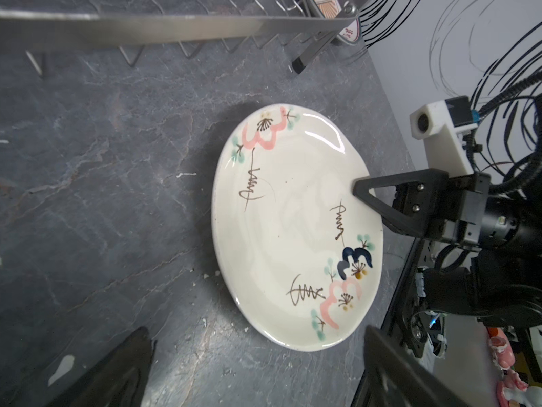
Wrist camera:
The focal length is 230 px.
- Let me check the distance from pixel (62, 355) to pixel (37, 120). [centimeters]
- Roughly 11.1 centimeters.
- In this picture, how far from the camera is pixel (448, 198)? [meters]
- I'd say 0.232 meters.
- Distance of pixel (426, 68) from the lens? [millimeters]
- 521 millimeters, roughly.
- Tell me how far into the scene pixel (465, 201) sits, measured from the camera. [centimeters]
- Its depth is about 21.7 centimeters.
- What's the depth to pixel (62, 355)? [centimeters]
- 9.9 centimeters.
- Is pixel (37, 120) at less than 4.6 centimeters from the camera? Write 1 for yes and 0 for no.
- 0
